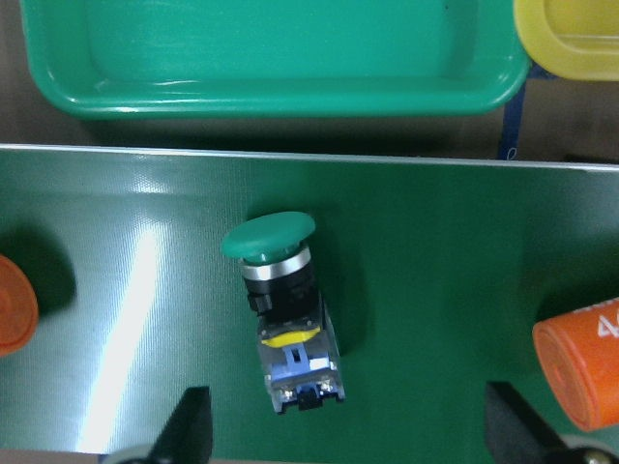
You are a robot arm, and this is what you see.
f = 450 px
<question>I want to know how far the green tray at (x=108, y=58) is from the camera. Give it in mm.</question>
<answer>244 mm.</answer>
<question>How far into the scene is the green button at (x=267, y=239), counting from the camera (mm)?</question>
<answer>175 mm.</answer>
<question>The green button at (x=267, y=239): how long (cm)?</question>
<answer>3.9 cm.</answer>
